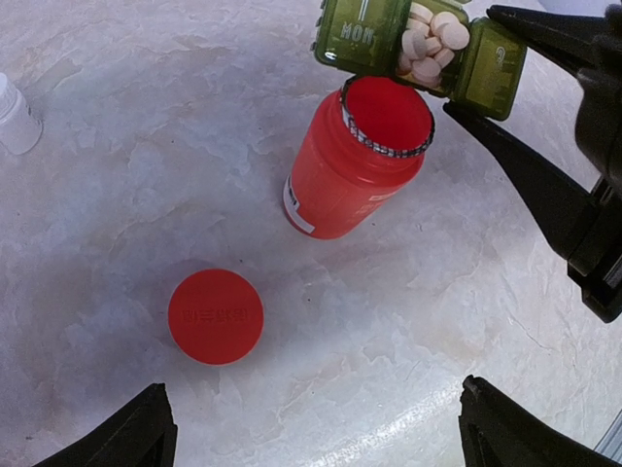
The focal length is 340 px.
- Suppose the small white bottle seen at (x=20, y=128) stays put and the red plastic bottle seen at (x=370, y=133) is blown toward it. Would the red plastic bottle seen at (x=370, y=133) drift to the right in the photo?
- No
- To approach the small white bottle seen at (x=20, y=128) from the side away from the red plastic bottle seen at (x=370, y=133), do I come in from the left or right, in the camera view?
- Left
